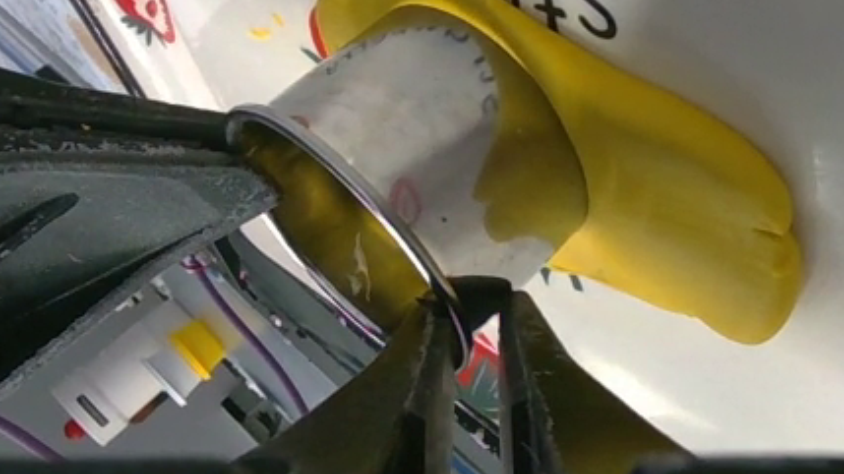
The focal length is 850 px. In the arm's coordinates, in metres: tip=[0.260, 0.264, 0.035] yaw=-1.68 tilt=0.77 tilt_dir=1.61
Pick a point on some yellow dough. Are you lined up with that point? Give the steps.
Yellow dough: pixel (685, 242)
Spot straight below the gripper: (579, 202)
Offset right in the image: about 0.024 m
Offset up in the image: about 0.021 m (measured in the arm's xy plane; from this camera angle, the point appears below the landing spot)
Image right, in the arm's axes = (cos(yaw), sin(yaw)) = (cos(-1.68), sin(-1.68)) = (-0.109, -0.994)
Image up, in the arm's axes = (-sin(yaw), cos(yaw)) = (0.994, -0.109)
Move = offset right * image right + offset up * image up = 0.024 * (-0.109, -0.994) + 0.021 * (0.994, -0.109) = (0.018, -0.026) m
Target = tip + move = (0.260, 0.264) + (0.018, -0.026) = (0.278, 0.238) m
Distance to move = sqrt(0.018^2 + (-0.026)^2) = 0.032 m
Lined up (within 0.02 m)? 0.032 >= 0.02, so no
